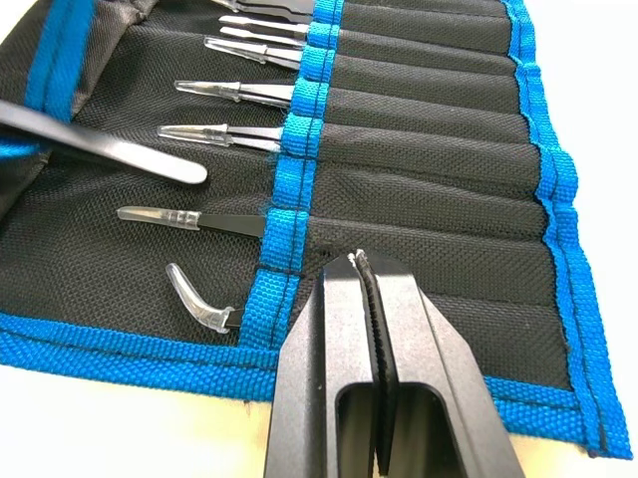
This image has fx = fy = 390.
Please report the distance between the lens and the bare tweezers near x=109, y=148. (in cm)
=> 11.0 centimeters
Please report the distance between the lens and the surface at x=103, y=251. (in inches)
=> 4.5 inches
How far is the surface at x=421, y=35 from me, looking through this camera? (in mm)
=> 147 millimeters
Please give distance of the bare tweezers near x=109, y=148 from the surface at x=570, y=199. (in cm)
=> 13.2 centimeters
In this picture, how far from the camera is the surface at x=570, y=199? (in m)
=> 0.109 meters
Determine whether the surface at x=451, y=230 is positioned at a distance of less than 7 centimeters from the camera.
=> no
